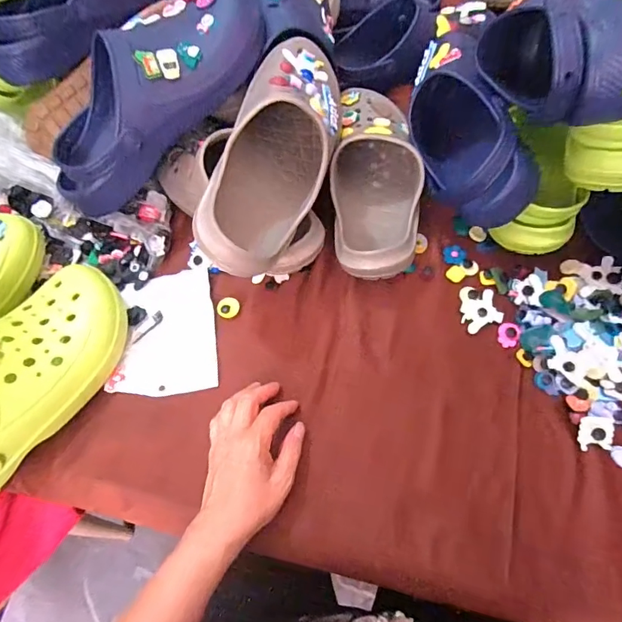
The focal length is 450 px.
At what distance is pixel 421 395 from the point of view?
0.46 m

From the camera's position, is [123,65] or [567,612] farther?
[123,65]

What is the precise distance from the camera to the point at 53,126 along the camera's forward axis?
21.10 inches

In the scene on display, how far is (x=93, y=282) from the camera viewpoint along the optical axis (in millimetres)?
475

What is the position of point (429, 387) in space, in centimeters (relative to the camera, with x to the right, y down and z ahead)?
(12.2, 7.9, 46.7)

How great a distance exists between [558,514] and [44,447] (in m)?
0.48

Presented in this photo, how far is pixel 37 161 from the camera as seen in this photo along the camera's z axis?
54.8cm

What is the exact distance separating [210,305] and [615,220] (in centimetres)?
45.9

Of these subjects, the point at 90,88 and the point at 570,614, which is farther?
the point at 90,88

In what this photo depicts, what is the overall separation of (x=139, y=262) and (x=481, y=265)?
402 mm

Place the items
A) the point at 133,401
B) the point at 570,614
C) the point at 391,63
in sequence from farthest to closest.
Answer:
1. the point at 391,63
2. the point at 133,401
3. the point at 570,614

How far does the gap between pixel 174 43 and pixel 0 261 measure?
0.29m

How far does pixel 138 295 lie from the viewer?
20.78 inches

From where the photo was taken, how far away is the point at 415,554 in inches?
15.57

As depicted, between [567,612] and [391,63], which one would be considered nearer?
[567,612]

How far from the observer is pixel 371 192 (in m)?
0.56

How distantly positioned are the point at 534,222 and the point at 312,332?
10.38 inches

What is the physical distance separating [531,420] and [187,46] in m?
0.52

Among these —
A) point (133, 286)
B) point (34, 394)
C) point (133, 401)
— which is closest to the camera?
point (34, 394)

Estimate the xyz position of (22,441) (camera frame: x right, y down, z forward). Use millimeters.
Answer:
(-264, 120, 415)

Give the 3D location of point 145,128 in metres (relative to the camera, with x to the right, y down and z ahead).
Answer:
(-0.172, -0.190, 0.471)

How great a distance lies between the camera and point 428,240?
1.801 feet

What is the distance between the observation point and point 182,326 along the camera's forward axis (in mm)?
505
